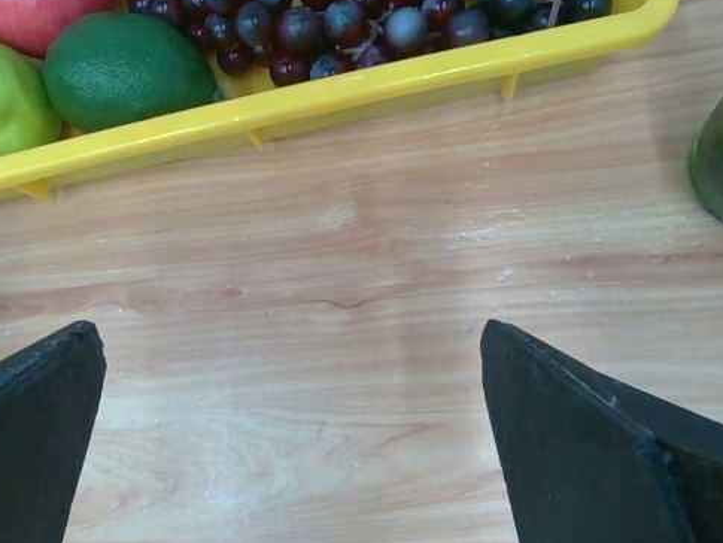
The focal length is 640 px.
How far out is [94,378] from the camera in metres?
0.140

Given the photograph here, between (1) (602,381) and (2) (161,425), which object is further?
(2) (161,425)

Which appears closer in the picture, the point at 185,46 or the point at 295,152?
the point at 185,46

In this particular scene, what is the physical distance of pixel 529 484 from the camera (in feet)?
0.400

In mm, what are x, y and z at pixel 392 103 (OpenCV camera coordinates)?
(15, -82, 315)

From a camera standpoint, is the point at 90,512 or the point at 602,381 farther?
the point at 90,512

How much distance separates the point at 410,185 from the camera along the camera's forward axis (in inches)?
12.85

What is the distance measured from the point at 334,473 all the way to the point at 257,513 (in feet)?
0.142

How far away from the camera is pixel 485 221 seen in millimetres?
320

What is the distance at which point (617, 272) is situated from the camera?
0.311 m

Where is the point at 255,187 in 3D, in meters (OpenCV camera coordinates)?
(-0.056, -0.045, 0.334)

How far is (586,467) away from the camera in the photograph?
9.9 cm

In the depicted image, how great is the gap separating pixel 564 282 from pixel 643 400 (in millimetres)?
218

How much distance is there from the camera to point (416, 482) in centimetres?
30.6

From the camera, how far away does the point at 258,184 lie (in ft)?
1.098

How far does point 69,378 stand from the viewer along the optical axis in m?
0.124

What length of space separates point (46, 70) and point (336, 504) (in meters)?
0.252

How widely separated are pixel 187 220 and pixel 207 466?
128 millimetres

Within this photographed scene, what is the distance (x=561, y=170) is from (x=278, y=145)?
142 millimetres

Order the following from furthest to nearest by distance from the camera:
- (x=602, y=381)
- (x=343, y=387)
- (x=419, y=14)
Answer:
(x=343, y=387) > (x=419, y=14) > (x=602, y=381)

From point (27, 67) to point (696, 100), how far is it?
1.070 ft

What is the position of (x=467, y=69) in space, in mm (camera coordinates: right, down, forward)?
(43, -83, 267)

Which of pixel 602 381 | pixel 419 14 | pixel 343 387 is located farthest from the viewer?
pixel 343 387
